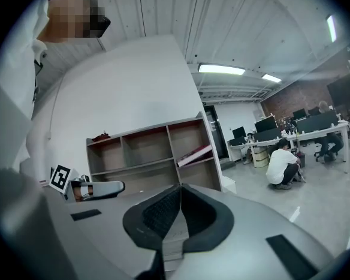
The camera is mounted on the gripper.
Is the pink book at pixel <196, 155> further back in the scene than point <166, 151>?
no

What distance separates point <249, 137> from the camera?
2.33m

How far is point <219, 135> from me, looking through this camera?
3.45m

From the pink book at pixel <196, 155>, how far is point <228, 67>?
2.02m

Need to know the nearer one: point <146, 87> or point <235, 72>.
point <146, 87>

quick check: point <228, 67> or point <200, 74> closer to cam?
point <228, 67>

